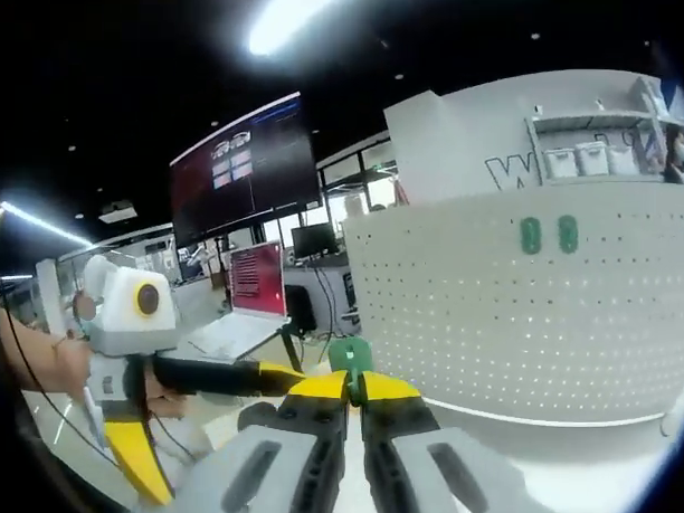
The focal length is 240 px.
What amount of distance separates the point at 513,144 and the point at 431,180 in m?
1.109

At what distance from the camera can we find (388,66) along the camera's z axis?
1816mm

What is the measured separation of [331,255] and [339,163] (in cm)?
233.6

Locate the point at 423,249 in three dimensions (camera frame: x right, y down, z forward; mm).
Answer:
(119, -10, 336)

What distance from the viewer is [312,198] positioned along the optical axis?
585 mm

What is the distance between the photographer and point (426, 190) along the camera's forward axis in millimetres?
2629

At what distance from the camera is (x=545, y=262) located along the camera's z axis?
0.680 ft

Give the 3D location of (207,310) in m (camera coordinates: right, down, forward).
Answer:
(-2.498, 0.974, 3.794)

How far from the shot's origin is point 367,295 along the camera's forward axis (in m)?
0.443

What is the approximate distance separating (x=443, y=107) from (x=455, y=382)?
296.2cm

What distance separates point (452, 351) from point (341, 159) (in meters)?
4.569

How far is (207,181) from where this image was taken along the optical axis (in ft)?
2.163

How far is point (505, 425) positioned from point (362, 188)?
4.265m

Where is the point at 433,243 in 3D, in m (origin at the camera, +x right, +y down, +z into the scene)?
(0.130, -0.020, 0.322)

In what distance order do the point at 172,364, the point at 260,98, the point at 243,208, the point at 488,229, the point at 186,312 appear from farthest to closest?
the point at 186,312
the point at 260,98
the point at 243,208
the point at 488,229
the point at 172,364

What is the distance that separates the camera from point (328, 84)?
2092 millimetres

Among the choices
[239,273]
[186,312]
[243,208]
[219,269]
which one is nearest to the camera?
[243,208]

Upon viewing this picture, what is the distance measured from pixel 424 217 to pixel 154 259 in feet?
19.428

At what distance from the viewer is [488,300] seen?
0.899 ft

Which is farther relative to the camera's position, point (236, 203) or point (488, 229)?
point (236, 203)

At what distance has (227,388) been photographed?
151 mm

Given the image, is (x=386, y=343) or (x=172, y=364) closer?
(x=172, y=364)

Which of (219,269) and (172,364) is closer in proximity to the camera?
(172,364)
